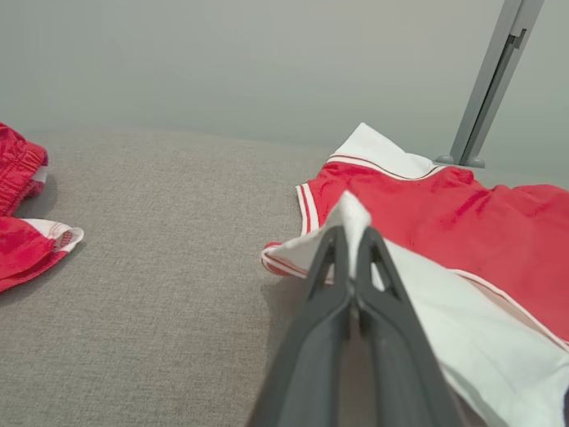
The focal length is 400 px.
Let me know how far beyond the spot at (437, 227) the spot at (234, 77) sits along the viewing direction. Tell me briefly.

Along the optical axis, the spot at (234, 77) is offset behind the spot at (437, 227) by 0.381m.

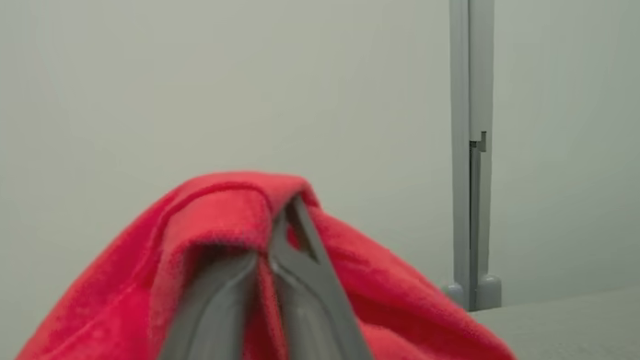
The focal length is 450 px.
Let me know how far beyond the spot at (157, 14) the spot at (438, 208) sits along the viewing direction. Tell me briefly.

Along the optical axis, the spot at (438, 208) is offset behind the spot at (157, 14) by 0.174m.

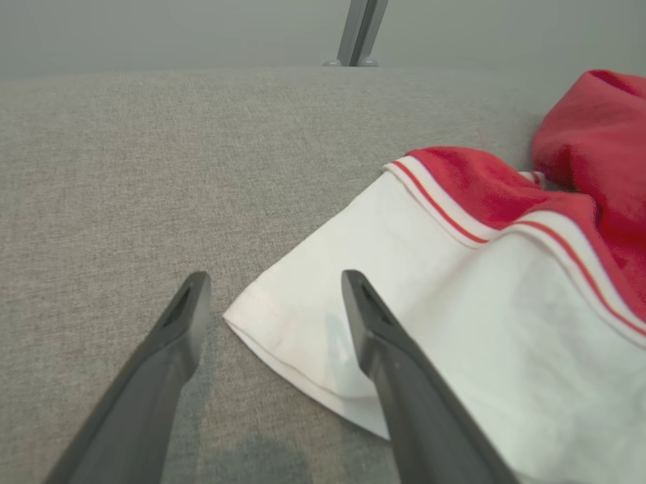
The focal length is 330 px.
Let me know how far beyond the spot at (160, 201) the spot at (44, 106) sits along the viewing direction. Tell me briefly.

Along the optical axis, the spot at (44, 106) is offset behind the spot at (160, 201) by 0.035m.

